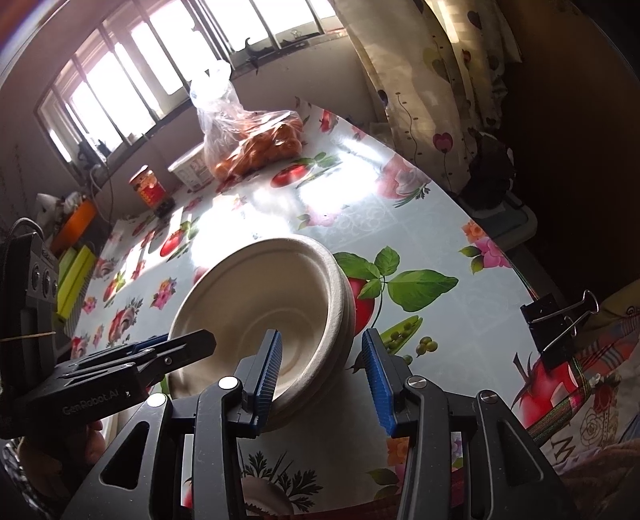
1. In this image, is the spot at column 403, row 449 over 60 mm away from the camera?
yes
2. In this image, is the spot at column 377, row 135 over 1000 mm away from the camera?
no
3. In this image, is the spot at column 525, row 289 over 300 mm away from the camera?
no
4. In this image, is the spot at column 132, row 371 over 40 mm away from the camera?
yes
